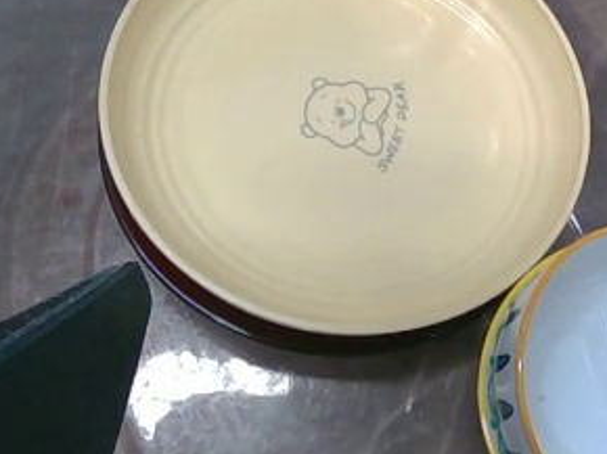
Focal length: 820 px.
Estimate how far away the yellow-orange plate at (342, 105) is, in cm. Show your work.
Physical size: about 19.9 cm
Edges: (101, 118), (589, 118)
Apparent size = 589 - 101 = 488 px
Depth = focal length * physical size / apparent size = 820 * 19.9 / 488 = 33.4 cm
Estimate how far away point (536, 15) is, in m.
0.369
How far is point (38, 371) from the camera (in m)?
0.109
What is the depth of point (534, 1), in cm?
36.9
